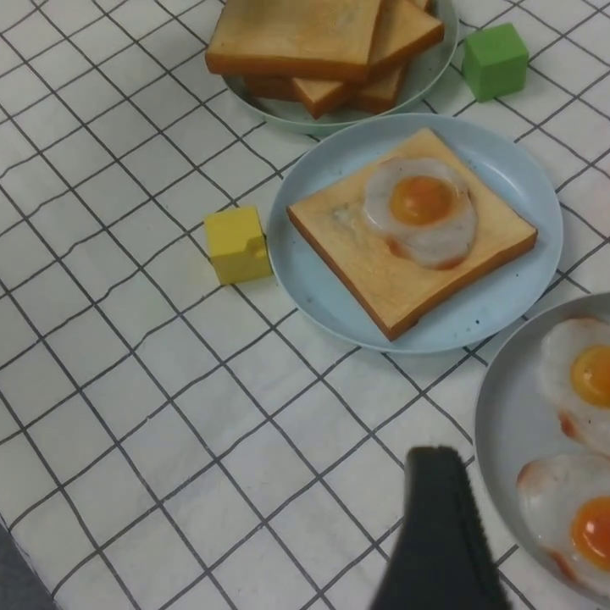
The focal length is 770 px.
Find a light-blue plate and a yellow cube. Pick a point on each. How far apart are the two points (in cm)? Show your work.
Light-blue plate: pixel (483, 307), depth: about 47.7 cm
Yellow cube: pixel (235, 234), depth: about 48.7 cm
Difference in the image plane: about 16.2 cm
Depth difference = 48.7 - 47.7 = 1.0 cm
Straight-line distance = sqrt(difference in the image plane^2 + depth difference^2) = sqrt(16.2^2 + 1.0^2) = 16.2 cm
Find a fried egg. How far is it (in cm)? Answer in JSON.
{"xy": [604, 519], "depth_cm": 39.8}
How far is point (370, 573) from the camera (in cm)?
41.0
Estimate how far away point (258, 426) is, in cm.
45.8
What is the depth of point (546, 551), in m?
0.40
